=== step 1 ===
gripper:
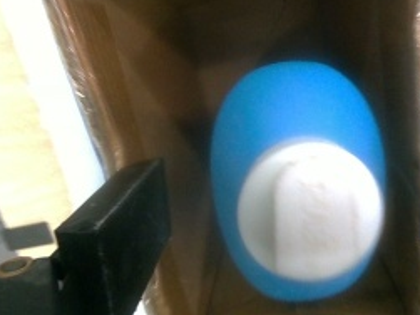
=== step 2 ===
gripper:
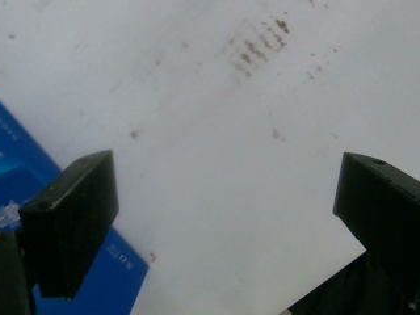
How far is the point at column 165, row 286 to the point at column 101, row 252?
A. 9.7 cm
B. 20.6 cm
A.
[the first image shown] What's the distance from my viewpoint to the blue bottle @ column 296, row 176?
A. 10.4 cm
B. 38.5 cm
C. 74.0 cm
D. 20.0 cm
A.
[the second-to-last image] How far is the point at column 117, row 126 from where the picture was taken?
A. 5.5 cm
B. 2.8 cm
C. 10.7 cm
C.
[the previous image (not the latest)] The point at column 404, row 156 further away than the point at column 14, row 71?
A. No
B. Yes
A.
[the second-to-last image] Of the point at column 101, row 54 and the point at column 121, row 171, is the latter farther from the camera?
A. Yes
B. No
B.
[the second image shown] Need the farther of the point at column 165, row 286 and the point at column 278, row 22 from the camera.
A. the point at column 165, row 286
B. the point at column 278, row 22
A.
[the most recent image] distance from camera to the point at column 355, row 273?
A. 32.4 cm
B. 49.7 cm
A.
